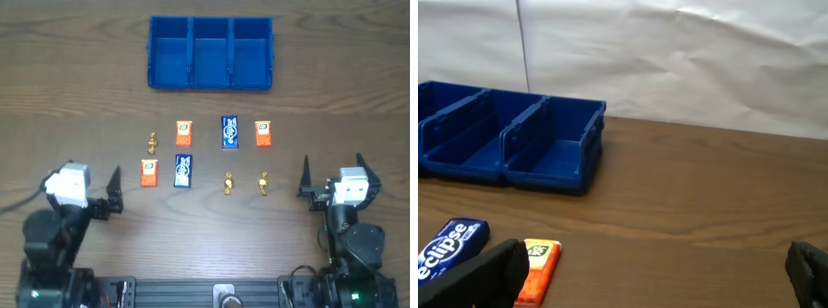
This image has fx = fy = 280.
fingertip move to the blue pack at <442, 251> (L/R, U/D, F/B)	19.8 cm to the left, then 11.9 cm down, then 10.3 cm forward
